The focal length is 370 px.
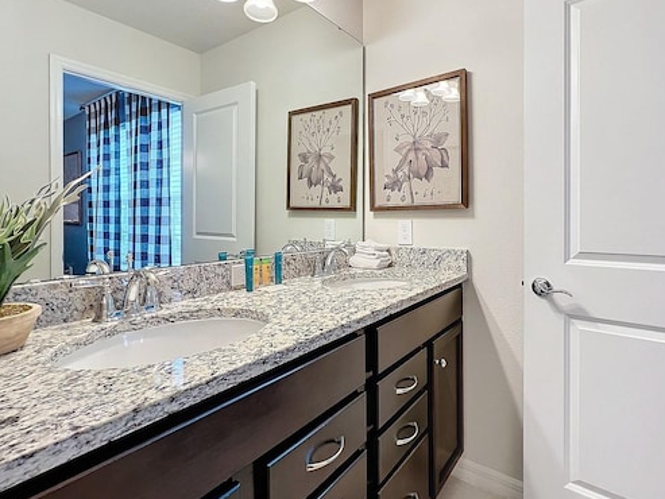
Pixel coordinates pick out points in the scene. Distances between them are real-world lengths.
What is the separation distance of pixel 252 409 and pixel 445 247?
3.92ft

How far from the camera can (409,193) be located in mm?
1728

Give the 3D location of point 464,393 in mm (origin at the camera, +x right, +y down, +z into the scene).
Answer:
(589, 627, 1648)

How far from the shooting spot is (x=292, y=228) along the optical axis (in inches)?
65.0

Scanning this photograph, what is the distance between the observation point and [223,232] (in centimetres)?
136

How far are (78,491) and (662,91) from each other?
5.12 ft

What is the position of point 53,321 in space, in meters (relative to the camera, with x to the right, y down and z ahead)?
(-0.66, 0.17, 0.95)

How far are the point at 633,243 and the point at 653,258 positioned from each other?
65 millimetres

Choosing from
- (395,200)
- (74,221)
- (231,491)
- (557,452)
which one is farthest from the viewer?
(395,200)

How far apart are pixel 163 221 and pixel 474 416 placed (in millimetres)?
1464

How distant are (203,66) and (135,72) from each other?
220 mm

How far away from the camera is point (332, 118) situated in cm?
180

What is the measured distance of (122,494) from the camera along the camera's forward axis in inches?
20.8

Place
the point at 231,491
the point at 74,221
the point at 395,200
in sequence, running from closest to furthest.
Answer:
the point at 231,491 → the point at 74,221 → the point at 395,200

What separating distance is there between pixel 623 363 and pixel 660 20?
1.04 metres

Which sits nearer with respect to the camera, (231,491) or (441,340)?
(231,491)

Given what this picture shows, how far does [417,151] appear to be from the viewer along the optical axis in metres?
1.68

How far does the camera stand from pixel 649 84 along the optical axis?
1.01 meters

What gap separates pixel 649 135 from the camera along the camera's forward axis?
40.2 inches

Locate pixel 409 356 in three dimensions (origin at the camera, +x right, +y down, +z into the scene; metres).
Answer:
(0.25, 0.34, 1.20)

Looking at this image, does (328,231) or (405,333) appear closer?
(405,333)

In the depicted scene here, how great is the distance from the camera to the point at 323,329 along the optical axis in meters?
0.84

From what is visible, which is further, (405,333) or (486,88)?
(486,88)
